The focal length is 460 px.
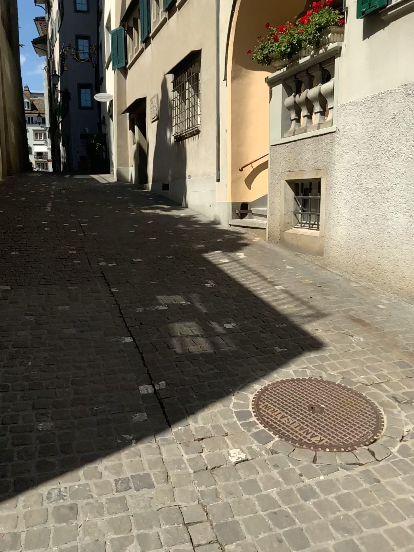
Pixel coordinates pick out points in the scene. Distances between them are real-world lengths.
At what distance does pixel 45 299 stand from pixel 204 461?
105 inches

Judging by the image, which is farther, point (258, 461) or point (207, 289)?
point (207, 289)

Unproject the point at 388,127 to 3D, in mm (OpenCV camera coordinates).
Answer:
(1713, -1398, 4375)

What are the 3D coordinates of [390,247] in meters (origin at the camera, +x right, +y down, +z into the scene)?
(1.77, -0.26, 4.48)

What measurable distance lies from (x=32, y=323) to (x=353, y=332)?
2.60 metres

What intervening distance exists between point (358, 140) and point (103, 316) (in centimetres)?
318

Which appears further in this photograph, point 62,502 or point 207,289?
point 207,289

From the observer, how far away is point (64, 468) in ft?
6.86

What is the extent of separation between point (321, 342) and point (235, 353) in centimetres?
70

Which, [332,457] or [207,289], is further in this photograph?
[207,289]

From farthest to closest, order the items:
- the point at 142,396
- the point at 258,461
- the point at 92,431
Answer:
the point at 142,396 → the point at 92,431 → the point at 258,461

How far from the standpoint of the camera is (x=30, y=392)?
270 centimetres

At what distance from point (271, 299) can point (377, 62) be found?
2590 mm

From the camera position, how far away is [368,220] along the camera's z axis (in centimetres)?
474

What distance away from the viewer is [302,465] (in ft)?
7.15

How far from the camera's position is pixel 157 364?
3160 mm

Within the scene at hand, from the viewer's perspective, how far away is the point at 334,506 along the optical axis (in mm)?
1934

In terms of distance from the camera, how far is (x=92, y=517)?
71.7 inches

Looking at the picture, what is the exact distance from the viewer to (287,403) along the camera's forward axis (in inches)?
106

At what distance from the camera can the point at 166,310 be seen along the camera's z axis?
415 centimetres

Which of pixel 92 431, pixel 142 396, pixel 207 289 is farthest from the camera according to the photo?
pixel 207 289

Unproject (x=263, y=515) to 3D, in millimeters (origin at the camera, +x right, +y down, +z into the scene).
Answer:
(225, 981, 1875)

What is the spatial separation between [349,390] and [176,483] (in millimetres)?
1310
